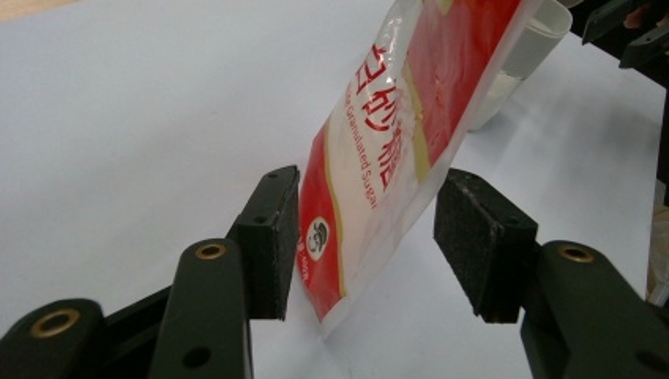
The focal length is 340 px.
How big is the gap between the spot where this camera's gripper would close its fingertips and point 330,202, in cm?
5.6

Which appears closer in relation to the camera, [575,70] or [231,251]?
[231,251]

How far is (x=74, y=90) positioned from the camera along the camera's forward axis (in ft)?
0.771

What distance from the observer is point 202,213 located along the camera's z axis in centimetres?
20.9

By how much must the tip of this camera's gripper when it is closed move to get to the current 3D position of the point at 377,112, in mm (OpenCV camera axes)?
(8, -34, 33)

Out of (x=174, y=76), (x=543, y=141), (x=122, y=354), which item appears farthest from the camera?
(x=543, y=141)

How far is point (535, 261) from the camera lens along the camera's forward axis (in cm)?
7.3

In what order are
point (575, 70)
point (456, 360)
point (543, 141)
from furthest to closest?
point (575, 70) > point (543, 141) > point (456, 360)

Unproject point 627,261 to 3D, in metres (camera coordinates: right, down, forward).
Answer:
(0.245, 0.060, 0.284)

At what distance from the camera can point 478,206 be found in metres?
0.082

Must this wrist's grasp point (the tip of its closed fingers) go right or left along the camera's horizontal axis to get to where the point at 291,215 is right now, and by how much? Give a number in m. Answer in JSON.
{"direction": "left", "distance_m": 0.021}

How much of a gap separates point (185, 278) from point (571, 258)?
7.7 centimetres

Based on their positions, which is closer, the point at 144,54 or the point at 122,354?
the point at 122,354

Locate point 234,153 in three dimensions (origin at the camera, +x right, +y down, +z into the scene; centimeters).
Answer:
(-7.0, -2.5, 24.0)

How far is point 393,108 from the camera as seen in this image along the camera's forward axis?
0.138 metres

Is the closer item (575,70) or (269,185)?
(269,185)

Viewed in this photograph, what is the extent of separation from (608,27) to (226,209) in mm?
335

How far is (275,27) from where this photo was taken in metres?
0.335

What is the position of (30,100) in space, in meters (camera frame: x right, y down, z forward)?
(-0.198, -0.058, 0.222)

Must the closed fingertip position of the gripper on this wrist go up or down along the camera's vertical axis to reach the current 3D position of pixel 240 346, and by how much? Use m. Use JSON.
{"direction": "down", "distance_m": 0.021}

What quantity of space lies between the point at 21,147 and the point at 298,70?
0.672 ft

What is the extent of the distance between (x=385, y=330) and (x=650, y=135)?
1.416 feet

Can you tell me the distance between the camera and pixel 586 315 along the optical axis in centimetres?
5.5

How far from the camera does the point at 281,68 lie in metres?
0.303

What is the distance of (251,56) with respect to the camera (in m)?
0.302

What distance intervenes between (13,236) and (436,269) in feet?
0.801

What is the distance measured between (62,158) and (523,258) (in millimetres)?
247
